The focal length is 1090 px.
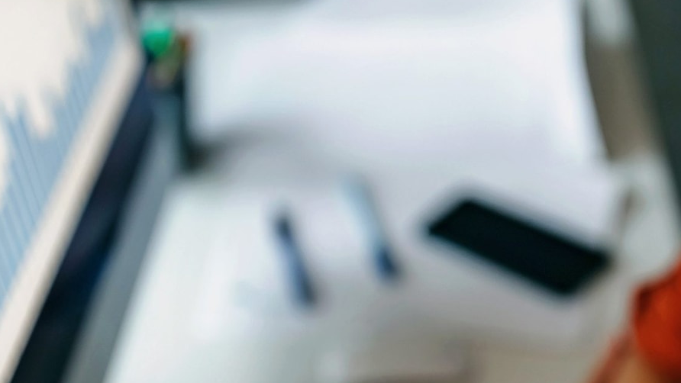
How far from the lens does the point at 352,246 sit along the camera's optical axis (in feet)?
3.73

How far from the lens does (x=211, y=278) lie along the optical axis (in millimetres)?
1116

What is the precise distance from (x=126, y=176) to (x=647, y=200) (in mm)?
536

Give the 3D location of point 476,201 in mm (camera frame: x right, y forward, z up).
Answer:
(145, 1159, -10)

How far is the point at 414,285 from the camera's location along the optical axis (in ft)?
3.54

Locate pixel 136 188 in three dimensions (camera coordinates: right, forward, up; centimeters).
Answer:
(-18, 98, 0)

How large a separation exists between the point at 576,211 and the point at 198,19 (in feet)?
2.01

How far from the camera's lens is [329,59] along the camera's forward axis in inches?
54.2

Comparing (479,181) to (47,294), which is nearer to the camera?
(47,294)

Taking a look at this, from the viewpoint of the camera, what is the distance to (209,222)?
1184 mm

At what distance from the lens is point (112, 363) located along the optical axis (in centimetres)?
99

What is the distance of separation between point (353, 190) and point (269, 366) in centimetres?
25

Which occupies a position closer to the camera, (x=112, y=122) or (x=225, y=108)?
(x=112, y=122)

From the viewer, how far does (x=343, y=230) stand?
3.79ft

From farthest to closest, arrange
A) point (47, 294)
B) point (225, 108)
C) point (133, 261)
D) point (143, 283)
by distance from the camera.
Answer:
1. point (225, 108)
2. point (143, 283)
3. point (133, 261)
4. point (47, 294)

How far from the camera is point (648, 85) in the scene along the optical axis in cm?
246

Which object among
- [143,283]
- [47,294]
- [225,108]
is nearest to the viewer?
[47,294]

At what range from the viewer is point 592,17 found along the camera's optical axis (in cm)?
142

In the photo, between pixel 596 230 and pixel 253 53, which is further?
pixel 253 53

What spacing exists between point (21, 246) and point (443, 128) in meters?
0.61

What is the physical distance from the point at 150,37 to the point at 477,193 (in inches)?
15.9

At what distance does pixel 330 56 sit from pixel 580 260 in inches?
18.3

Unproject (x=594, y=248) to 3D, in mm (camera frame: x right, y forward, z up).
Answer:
(255, 1076, -57)
